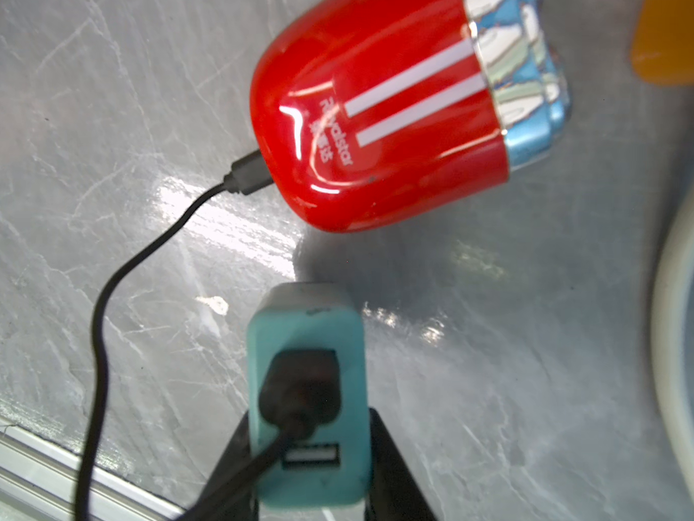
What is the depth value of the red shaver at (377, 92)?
about 7.5 centimeters
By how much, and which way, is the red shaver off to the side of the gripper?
right 1.4 centimeters
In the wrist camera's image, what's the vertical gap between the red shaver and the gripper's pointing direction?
up 8.0 centimeters
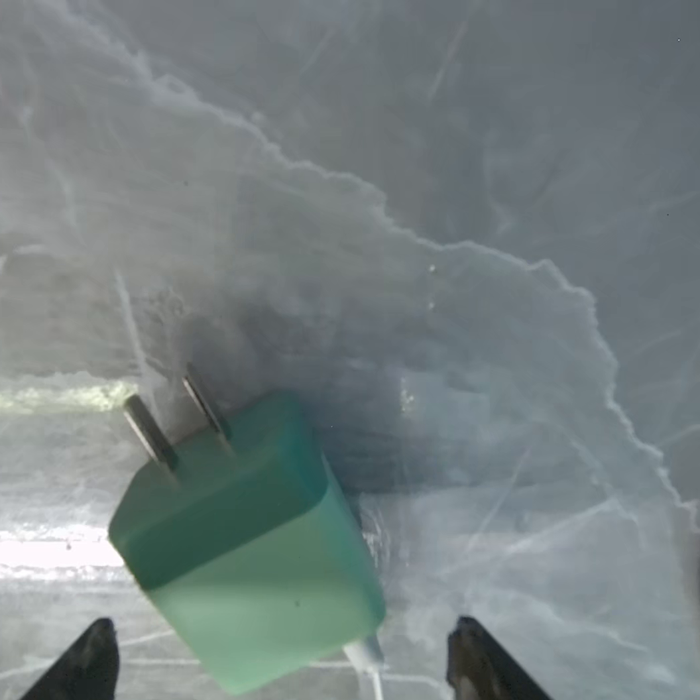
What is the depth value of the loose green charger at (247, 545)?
about 8.4 centimeters
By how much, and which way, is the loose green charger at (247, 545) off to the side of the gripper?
left 0.8 centimeters
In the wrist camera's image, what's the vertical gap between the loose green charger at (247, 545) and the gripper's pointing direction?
up 2.6 centimeters
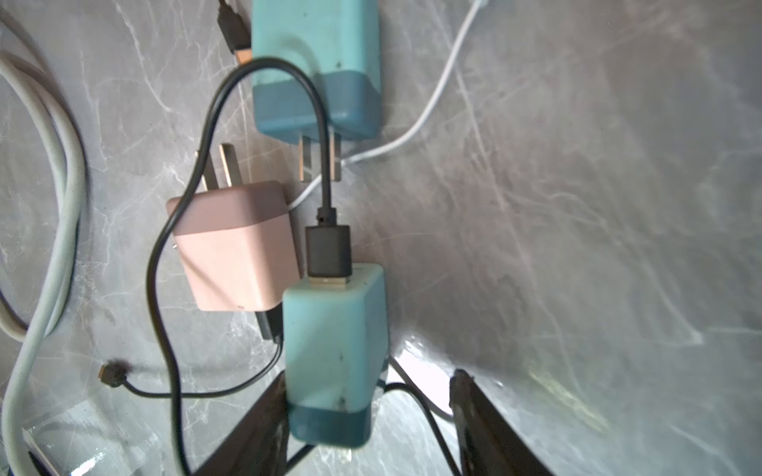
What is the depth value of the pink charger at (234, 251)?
about 9.8 centimeters
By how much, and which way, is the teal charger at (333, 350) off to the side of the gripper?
left 1.2 centimeters
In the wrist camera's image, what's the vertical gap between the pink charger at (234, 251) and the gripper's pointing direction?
up 3.8 centimeters
